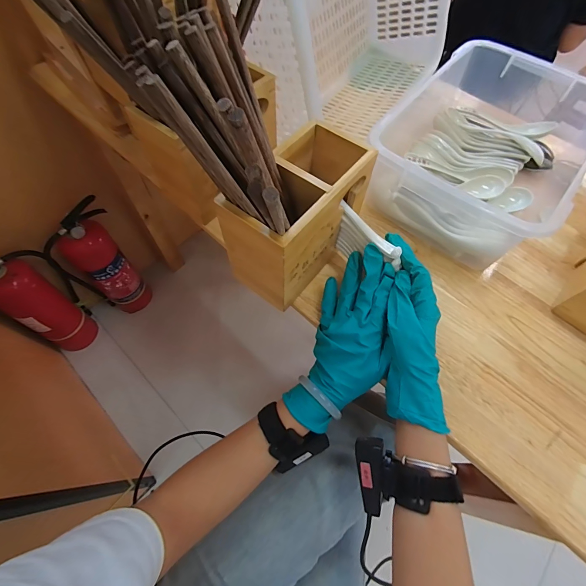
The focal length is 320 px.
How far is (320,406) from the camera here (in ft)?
1.203

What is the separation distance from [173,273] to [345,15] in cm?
98.5

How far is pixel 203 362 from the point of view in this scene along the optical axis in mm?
1147

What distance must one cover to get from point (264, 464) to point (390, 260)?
266mm

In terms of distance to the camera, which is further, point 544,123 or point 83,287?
point 83,287

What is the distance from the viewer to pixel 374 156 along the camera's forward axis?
0.347 m

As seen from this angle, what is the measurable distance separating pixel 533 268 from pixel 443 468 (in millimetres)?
318

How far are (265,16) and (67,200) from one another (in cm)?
90.4

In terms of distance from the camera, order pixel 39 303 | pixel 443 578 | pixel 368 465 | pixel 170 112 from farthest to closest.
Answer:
1. pixel 39 303
2. pixel 368 465
3. pixel 443 578
4. pixel 170 112

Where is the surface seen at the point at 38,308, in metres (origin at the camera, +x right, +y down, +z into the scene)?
(-0.700, 0.041, 0.900)

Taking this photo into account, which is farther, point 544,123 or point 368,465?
point 544,123

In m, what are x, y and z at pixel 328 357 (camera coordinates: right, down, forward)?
(0.041, 0.072, 0.368)

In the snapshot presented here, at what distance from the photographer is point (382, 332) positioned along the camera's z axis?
355mm

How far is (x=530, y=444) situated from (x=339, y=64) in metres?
0.694

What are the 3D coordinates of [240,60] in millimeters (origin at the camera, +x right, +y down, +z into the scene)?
(-43, -190, 259)

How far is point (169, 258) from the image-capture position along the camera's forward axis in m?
1.221

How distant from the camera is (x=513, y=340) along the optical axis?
1.317 feet

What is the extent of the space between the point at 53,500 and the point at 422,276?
2.165ft

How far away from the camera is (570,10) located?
0.893 m

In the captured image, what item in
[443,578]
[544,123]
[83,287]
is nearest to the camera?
[443,578]

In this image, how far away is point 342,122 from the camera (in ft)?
1.888

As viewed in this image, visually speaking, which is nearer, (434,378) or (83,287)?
(434,378)

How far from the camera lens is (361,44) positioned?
66.2cm
